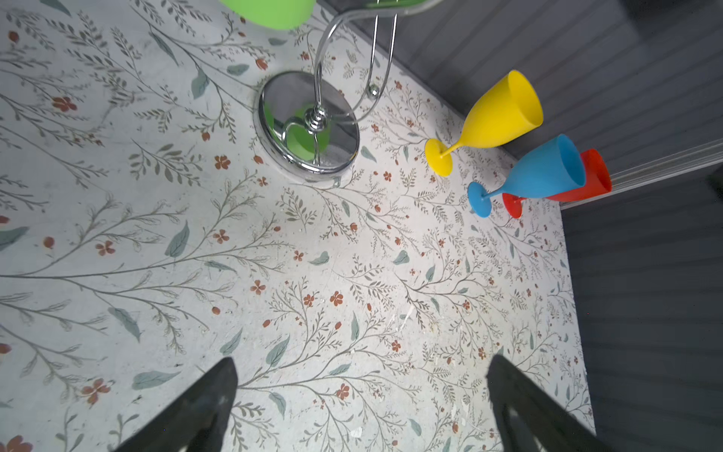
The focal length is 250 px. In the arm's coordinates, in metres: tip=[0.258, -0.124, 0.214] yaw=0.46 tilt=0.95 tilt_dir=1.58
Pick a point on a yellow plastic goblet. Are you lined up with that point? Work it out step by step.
Yellow plastic goblet: at (505, 113)
Going straight down, the gripper lands at: (256, 345)
Error right in the picture: about 0.266 m
Error up in the picture: about 0.273 m
Picture right, in the arm's axes = (cos(yaw), sin(yaw)) = (cos(0.46), sin(0.46)) = (0.896, 0.444)
Picture up, in the arm's axes = (-sin(yaw), cos(yaw)) = (-0.444, 0.896)
Move = error right * picture right + error up * picture up = 0.266 * (0.896, 0.444) + 0.273 * (-0.444, 0.896) = (0.117, 0.363) m
New position = tip + move = (0.258, -0.124) + (0.117, 0.363) = (0.375, 0.239) m
Distance to move = sqrt(0.117^2 + 0.363^2) = 0.381 m
Lined up (within 0.02 m)? 0.381 >= 0.02, so no
